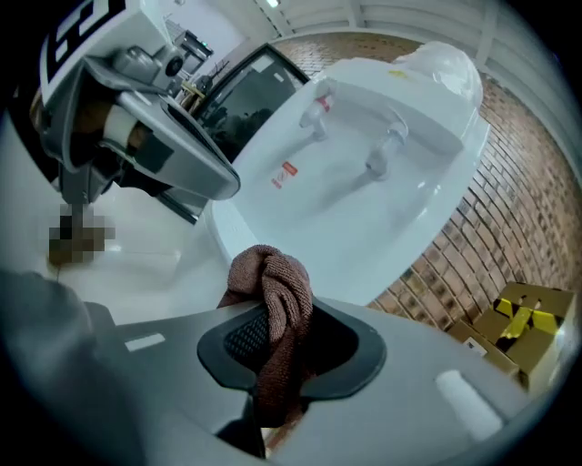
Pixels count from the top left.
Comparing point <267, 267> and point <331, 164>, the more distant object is point <331, 164>.
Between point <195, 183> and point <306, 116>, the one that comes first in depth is point <195, 183>.
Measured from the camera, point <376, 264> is 12.0 cm away.
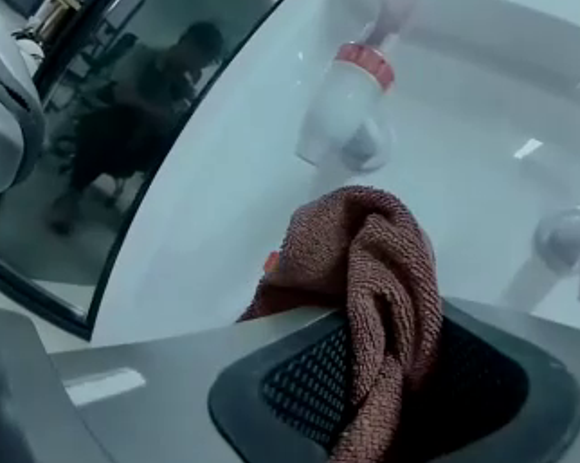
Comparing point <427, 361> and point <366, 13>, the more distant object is point <366, 13>.
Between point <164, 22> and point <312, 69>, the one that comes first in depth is point <312, 69>.
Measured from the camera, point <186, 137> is 15.4 cm away.
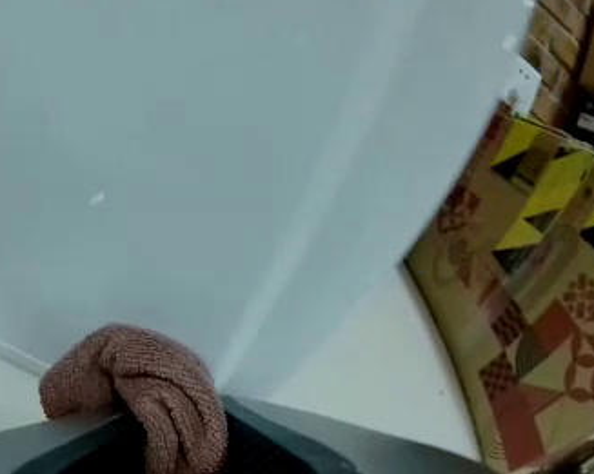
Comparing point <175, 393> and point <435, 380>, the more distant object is point <435, 380>.
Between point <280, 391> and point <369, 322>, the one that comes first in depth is point <280, 391>.
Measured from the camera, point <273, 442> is 6.8 cm away.
